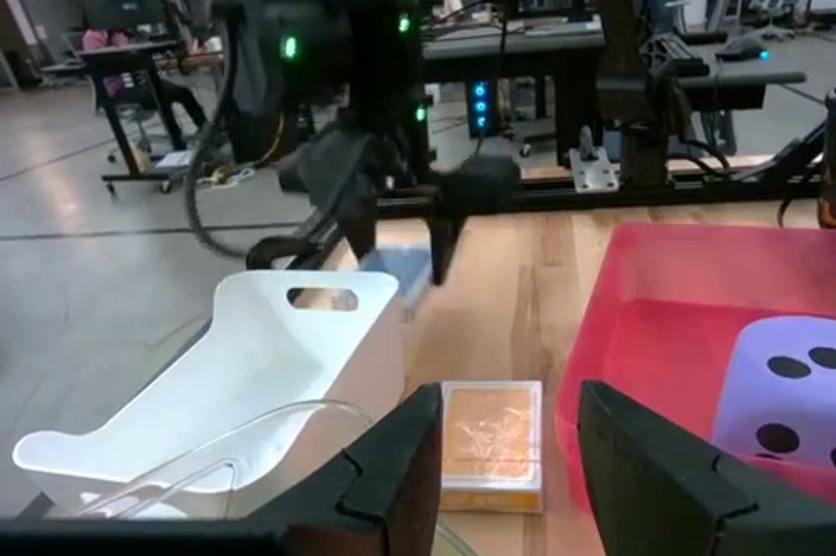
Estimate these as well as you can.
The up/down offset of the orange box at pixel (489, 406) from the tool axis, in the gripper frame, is 11.9 centimetres down.
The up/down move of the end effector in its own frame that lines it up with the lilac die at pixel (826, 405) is 6.1 centimetres down.
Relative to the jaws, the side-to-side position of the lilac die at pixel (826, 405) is 14.2 centimetres to the right.
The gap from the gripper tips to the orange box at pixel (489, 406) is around 23.5 centimetres.
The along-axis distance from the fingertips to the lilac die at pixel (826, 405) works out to 10.4 centimetres.
